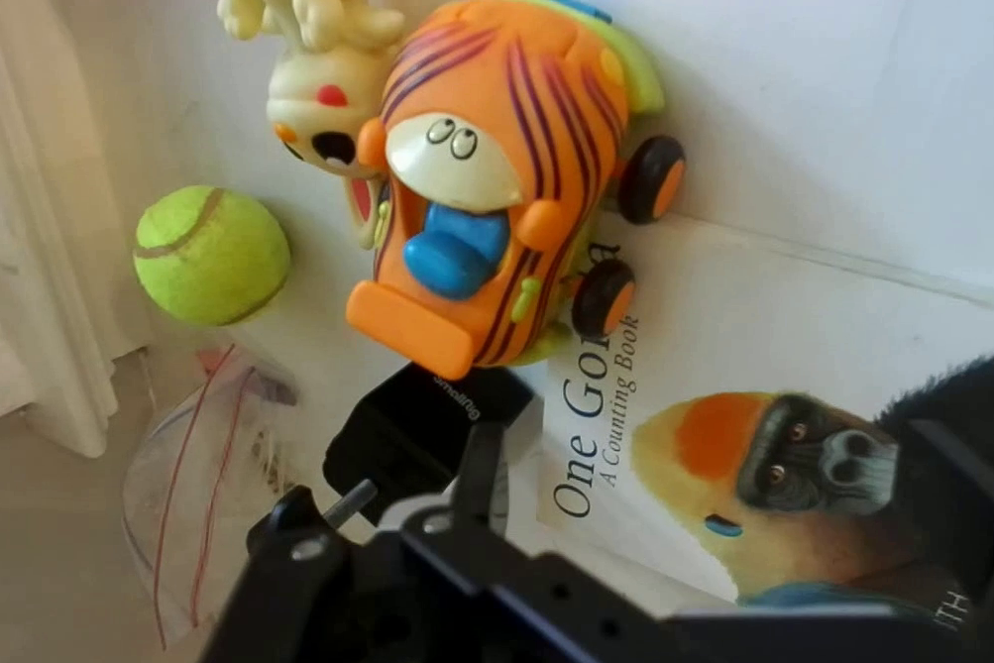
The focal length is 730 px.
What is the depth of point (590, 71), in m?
0.208
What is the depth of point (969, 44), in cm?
19.7
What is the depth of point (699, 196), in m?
0.252
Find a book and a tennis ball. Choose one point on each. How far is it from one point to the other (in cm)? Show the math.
Book: at (725, 412), depth ≈ 27.7 cm
Tennis ball: at (210, 251), depth ≈ 31.9 cm
Difference in the image plane ≈ 22.7 cm
Depth difference = 31.9 − 27.7 = 4.2 cm
Distance = √(difference in the image plane² + depth difference²) = √(22.7² + 4.2²) = 23.1 cm
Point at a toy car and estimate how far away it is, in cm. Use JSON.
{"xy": [522, 80], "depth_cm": 20.7}
